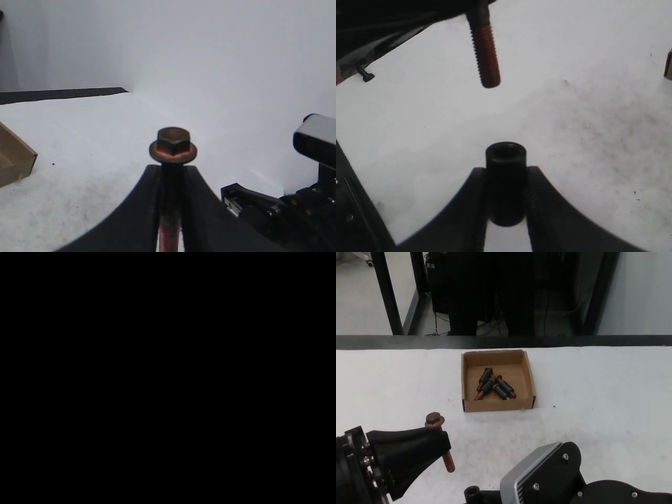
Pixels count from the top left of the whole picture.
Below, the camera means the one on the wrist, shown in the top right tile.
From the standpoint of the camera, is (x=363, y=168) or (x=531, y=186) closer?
(x=531, y=186)

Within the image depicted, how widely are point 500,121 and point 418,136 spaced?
0.132m

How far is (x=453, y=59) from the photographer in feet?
1.691

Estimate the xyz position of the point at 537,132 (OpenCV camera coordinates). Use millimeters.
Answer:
(45, 24, 344)

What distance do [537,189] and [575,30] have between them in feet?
1.435

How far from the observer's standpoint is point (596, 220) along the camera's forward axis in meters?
0.256

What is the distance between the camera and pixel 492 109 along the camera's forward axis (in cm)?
39.5

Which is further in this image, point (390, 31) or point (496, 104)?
point (496, 104)

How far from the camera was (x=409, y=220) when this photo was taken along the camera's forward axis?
0.309 metres

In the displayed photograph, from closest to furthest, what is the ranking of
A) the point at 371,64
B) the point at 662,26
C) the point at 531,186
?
the point at 531,186 < the point at 662,26 < the point at 371,64

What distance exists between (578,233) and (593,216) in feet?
0.711

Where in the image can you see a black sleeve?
[506, 181]

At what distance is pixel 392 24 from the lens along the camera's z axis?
10.5cm

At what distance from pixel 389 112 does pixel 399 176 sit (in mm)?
146

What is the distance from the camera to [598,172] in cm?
28.7

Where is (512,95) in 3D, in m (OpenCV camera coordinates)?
(0.012, -0.030, 0.404)

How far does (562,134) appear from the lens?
0.332 metres

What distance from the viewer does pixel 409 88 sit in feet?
1.606
